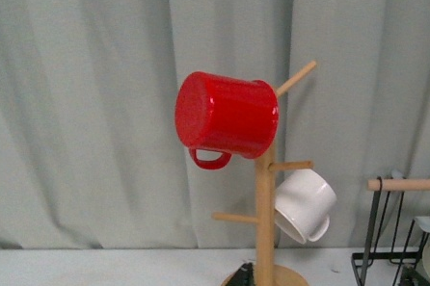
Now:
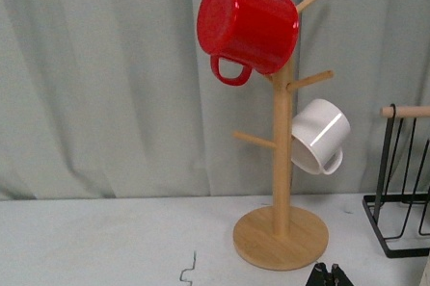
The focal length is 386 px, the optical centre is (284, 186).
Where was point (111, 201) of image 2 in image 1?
[97, 253]
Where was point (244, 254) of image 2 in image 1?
out of view
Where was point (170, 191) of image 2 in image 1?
[157, 244]
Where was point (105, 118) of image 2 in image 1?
[90, 180]
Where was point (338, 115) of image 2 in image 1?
[323, 185]
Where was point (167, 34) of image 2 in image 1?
[151, 101]
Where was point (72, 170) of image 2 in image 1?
[58, 224]
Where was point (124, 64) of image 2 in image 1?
[108, 130]
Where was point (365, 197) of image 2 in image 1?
[354, 255]
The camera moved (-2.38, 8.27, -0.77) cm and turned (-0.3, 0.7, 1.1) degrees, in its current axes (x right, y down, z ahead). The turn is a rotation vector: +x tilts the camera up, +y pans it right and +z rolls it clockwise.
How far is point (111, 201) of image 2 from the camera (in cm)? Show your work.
In image 1: (97, 253)
Lens distortion: small
Without the rotation = (97, 253) rotated by (0.3, -0.7, -1.1) degrees = (93, 255)
Disparity in y = 255 - 201 = 54 px
Pixels from centre = 255 - 186 = 69 px
Depth = (focal length * move down - pixels from centre * move ahead) / disparity = (386 * 8.27 - 69 * (-0.77)) / 54 = (3192.22 - (-53.13)) / 54 = 3245.35 / 54 = 60.1 cm
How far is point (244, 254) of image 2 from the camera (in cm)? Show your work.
In image 1: out of view, so can't triangulate
Estimated depth ~ 47.4 cm
